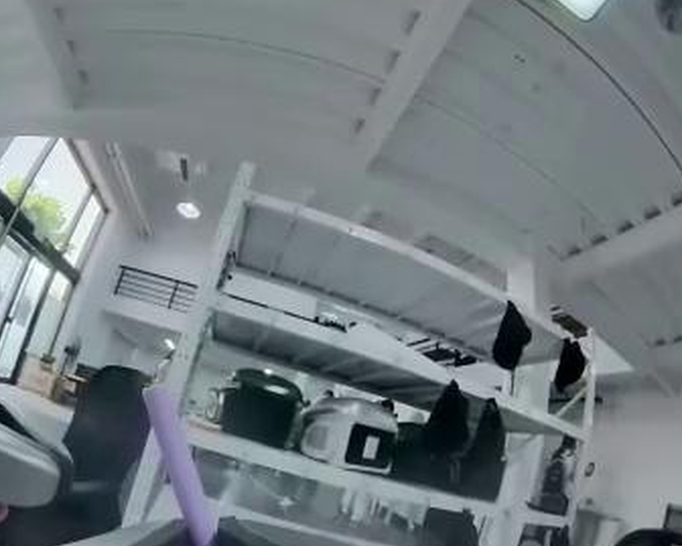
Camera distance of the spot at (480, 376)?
489.5 cm

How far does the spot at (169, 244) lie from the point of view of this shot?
652.1 cm

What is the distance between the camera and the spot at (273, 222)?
120.5 cm

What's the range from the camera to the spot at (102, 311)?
540.4 cm

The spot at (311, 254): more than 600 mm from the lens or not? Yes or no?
yes

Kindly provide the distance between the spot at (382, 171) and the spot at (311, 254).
104.7 cm

